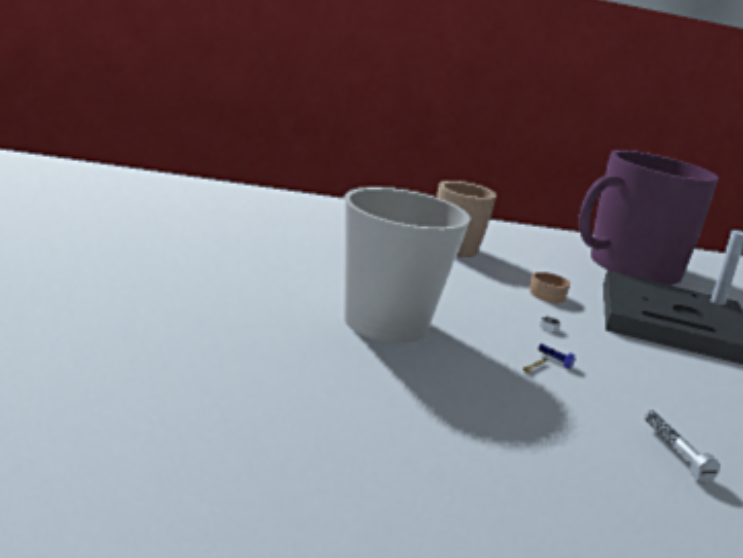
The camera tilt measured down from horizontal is 21°.
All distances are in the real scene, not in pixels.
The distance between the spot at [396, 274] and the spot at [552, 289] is 18 centimeters.
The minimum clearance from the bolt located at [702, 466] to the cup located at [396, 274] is 14 centimeters.
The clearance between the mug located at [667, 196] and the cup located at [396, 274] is 20 centimeters.
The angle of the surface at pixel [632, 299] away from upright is 90°.
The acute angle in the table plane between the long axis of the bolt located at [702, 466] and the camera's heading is 19°.
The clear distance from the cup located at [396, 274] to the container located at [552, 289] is 12 centimeters.
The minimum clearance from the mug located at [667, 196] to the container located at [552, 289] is 7 centimeters.
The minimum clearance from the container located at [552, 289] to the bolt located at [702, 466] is 17 centimeters.
